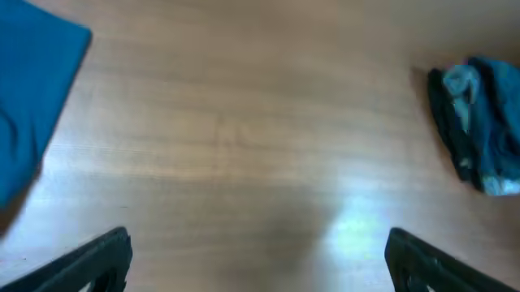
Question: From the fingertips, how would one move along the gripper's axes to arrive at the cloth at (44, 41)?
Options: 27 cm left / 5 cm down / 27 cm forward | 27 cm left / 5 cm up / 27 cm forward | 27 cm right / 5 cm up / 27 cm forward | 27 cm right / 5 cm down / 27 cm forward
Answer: 27 cm left / 5 cm up / 27 cm forward

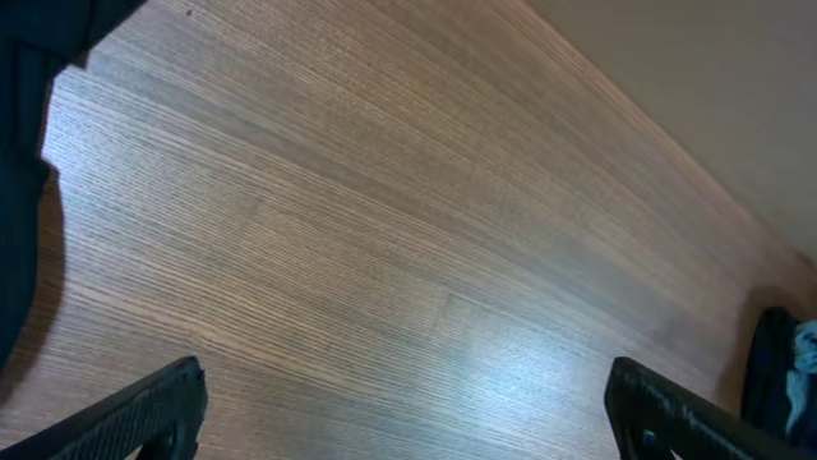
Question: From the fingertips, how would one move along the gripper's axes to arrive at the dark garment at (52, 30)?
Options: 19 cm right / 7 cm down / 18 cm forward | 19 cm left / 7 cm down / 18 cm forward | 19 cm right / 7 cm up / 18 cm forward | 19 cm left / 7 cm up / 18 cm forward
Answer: 19 cm left / 7 cm up / 18 cm forward

